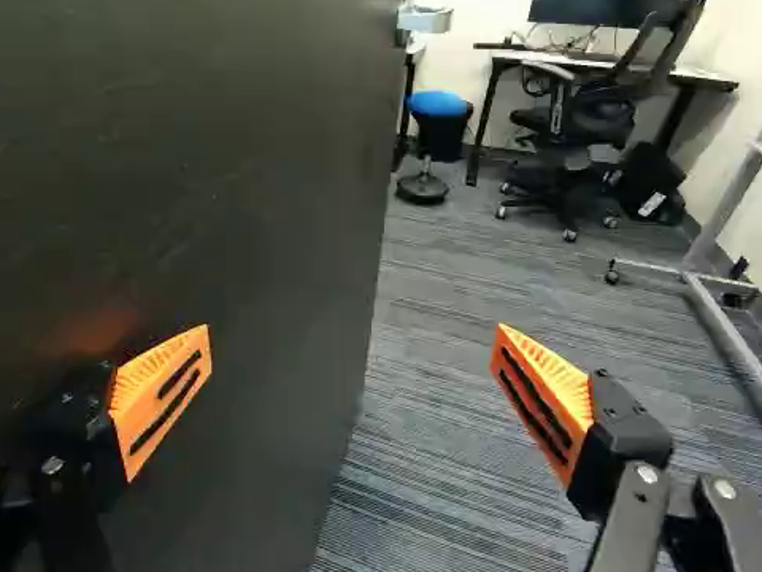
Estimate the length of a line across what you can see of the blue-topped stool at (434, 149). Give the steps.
True span ≈ 61.3 cm
Edges: (428, 203), (441, 91)
Apparent span = √((441 - 428)² + (203 - 91)²) = 113 px
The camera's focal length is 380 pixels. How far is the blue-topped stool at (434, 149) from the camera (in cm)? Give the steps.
Distance from the camera = focal length · true span / apparent span = 380 · 61.3 / 113 = 206.1 cm
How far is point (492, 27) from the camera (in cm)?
251.5
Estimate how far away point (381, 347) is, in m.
1.32
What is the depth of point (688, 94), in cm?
223.3
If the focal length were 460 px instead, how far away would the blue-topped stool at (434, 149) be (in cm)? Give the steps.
Distance from the camera = focal length · true span / apparent span = 460 · 61.3 / 113 = 249.5 cm
